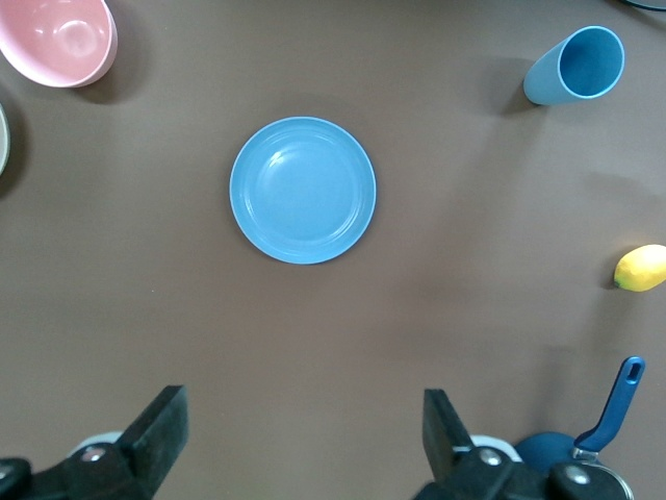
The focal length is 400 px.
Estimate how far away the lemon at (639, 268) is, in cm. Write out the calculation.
Real size ≈ 6.5 cm
Edges: (639, 247), (639, 292)
Apparent size = 292 − 247 = 45 px
Depth = focal length × real size ÷ apparent size = 400 × 6.5 ÷ 45 = 57.8 cm
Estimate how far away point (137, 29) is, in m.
0.53
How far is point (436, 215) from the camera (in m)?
0.59
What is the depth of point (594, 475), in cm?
9.4
